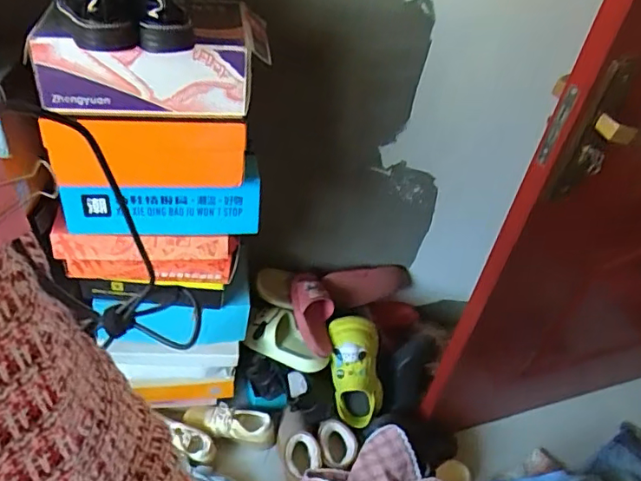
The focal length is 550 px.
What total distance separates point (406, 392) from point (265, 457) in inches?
16.93

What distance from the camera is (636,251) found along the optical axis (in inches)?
42.97

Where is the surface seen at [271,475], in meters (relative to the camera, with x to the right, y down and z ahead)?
(-0.136, 0.647, 1.480)

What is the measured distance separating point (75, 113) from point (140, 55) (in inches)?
4.85

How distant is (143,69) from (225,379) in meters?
0.793

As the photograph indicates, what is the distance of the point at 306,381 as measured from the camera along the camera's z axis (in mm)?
1317

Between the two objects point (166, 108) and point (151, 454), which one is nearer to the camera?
point (151, 454)

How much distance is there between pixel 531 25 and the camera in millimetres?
1085

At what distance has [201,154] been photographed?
835 mm

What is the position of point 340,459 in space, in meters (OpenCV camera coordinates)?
(0.048, 0.535, 1.323)

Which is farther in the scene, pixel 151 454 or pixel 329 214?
pixel 329 214

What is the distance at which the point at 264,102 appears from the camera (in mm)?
1209

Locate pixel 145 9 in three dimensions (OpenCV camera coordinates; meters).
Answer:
(-0.219, -0.288, 0.686)

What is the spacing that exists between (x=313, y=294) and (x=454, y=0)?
688 mm

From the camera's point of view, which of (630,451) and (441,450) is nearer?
(441,450)

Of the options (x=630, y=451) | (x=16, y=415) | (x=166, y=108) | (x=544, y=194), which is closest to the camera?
(x=16, y=415)

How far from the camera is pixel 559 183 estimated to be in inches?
34.20

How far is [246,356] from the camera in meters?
1.350

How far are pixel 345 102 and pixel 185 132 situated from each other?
45.1 cm

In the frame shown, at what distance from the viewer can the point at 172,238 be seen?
95.5cm

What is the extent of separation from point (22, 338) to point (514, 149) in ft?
4.176

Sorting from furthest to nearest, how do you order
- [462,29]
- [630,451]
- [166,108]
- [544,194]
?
[630,451]
[462,29]
[544,194]
[166,108]

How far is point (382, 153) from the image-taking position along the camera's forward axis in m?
1.227
